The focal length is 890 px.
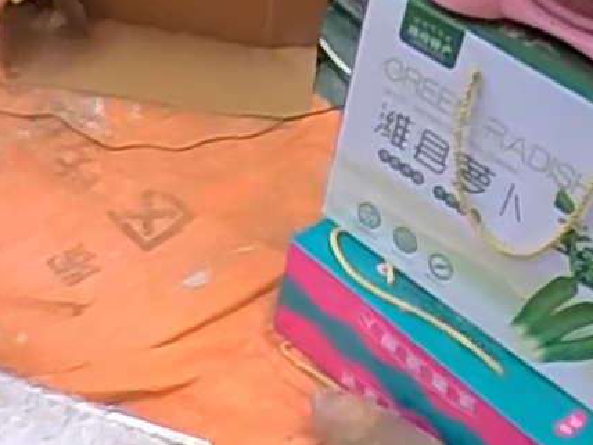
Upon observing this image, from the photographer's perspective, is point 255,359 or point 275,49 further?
point 275,49

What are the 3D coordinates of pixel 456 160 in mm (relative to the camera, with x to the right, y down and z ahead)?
(135, -52, 749)

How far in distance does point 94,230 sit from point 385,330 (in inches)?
15.65

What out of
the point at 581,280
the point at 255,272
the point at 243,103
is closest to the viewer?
the point at 581,280

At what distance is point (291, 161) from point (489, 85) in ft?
1.577

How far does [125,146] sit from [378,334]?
50.3 cm

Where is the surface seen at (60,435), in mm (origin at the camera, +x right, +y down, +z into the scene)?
(-194, 176, 734)

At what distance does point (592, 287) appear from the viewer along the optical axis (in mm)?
714

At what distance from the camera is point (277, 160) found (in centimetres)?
114.7

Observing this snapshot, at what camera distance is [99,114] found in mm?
1185

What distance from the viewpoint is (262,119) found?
1236 millimetres

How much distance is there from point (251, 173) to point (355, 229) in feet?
0.901

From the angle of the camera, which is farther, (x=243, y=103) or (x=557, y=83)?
(x=243, y=103)

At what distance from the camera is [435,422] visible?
0.825m

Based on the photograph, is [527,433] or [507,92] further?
[527,433]

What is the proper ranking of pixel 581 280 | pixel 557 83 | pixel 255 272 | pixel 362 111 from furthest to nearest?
pixel 255 272, pixel 362 111, pixel 581 280, pixel 557 83

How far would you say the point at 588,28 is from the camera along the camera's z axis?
2.149 ft

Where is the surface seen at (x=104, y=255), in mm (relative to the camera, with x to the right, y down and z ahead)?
(-219, 38, 1024)

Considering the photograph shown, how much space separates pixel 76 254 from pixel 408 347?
0.413m

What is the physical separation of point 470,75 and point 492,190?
10.3 centimetres

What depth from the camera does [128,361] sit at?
902 mm

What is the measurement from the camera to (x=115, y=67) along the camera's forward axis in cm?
128.1

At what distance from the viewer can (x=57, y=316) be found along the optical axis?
0.952m
